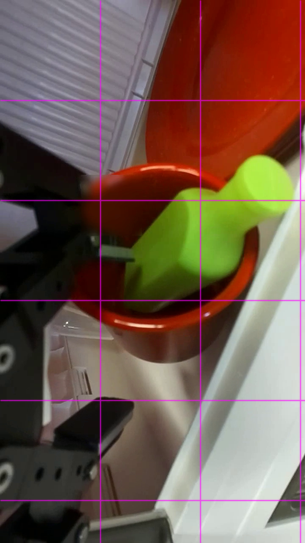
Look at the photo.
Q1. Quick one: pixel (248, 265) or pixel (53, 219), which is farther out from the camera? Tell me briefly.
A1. Pixel (248, 265), by depth.

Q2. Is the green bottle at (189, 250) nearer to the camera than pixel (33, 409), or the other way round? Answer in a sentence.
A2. The closer one is pixel (33, 409).

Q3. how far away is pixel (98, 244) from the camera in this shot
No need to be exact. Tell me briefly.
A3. 5 inches, roughly.

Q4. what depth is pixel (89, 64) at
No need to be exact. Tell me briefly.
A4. About 13 inches from the camera.

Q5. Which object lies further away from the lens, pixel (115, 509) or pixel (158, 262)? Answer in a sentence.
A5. Pixel (115, 509) is the farther one.

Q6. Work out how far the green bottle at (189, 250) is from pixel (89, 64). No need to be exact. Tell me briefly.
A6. Best guess: 12 inches.

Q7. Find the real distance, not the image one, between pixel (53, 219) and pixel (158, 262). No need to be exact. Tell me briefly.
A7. Straight line: 2 inches.

